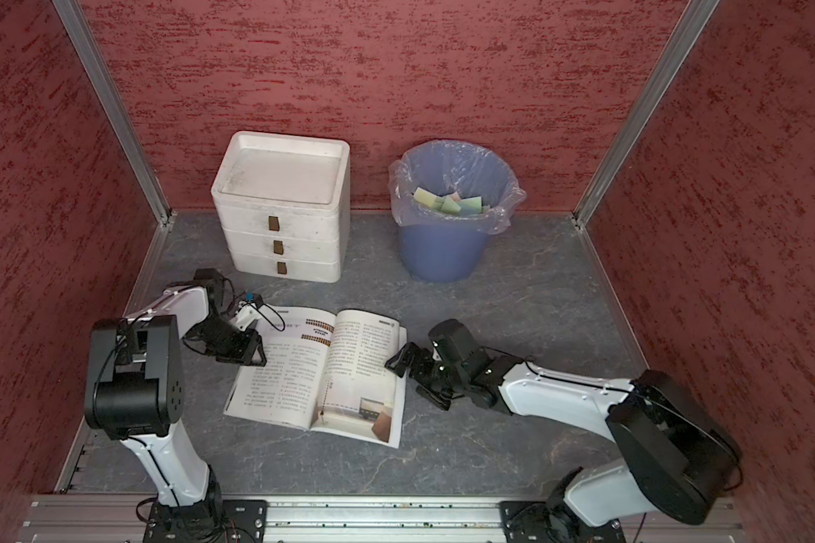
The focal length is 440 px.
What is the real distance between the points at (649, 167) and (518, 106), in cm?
32.9
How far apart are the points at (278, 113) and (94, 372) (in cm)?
71.2
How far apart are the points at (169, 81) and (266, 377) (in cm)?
67.9
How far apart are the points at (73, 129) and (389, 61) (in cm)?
65.5
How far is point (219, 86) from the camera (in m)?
0.97
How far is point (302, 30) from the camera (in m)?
0.88
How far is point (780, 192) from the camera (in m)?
0.69
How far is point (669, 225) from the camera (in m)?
0.94
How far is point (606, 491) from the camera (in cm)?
56.7
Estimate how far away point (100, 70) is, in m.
0.92
